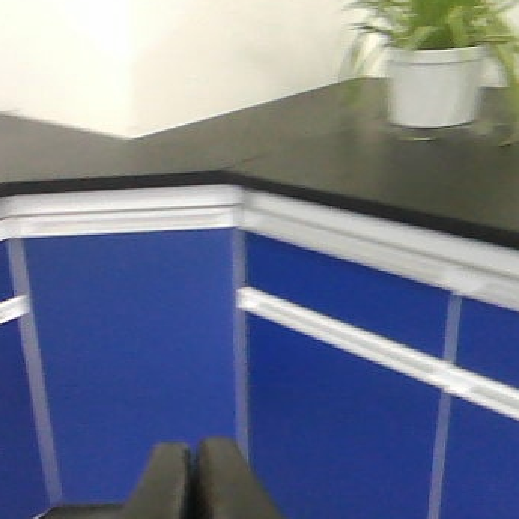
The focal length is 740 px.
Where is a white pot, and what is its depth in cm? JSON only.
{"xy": [435, 83], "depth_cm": 126.5}
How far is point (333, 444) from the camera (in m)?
1.219
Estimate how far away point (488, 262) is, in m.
0.887
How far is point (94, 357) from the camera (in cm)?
133.6
